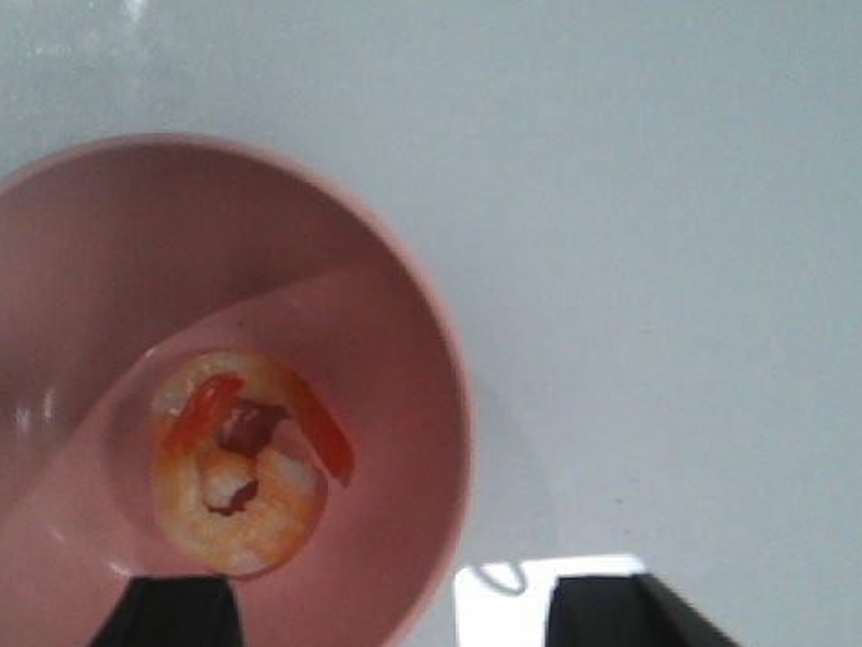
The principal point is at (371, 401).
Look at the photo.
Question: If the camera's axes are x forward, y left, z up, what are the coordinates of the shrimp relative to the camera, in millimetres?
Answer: (238, 35, -27)

